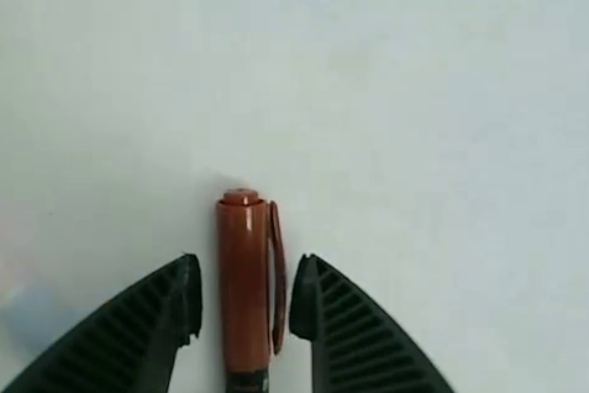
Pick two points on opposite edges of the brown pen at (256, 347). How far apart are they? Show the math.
Real size ≈ 1.5 cm
Edge pixels: (223, 349), (280, 346)
Apparent size = sqrt((280 - 223)^2 + (349 - 346)^2) = 57 px
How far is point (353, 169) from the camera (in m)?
0.14
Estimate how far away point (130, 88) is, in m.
0.13
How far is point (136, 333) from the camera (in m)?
0.11
